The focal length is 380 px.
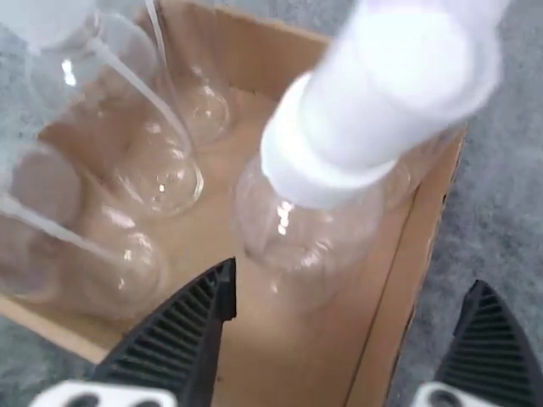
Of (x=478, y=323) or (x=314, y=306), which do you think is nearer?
(x=478, y=323)

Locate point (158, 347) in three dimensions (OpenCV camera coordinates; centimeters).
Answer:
(-3.2, 3.8, 10.1)

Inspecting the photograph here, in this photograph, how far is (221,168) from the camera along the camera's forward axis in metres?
0.20

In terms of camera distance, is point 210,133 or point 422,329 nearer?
point 422,329

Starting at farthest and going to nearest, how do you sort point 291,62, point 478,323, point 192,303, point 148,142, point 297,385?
point 148,142, point 291,62, point 297,385, point 192,303, point 478,323

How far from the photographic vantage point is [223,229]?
19.1 cm

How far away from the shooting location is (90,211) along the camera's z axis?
194 mm

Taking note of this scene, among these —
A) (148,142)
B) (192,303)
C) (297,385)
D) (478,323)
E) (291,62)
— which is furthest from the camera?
(148,142)

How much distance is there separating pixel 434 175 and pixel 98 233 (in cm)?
16.3

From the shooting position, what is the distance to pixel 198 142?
0.21 metres

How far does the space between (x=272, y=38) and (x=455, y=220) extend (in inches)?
4.99

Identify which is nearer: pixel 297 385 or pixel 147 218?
pixel 297 385

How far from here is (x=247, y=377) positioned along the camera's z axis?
6.46 inches

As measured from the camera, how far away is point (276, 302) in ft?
0.58

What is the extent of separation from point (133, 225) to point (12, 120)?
104 mm

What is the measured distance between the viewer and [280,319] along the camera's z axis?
0.572ft

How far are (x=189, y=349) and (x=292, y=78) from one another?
140 mm

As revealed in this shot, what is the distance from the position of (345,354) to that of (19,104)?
227 millimetres

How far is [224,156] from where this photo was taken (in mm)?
208

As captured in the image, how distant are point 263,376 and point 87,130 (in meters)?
0.14

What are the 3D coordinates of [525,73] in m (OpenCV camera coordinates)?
(0.151, -0.081, 0.235)

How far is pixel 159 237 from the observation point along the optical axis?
0.621 ft

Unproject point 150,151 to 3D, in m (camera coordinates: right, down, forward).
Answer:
(-0.070, -0.029, 0.208)
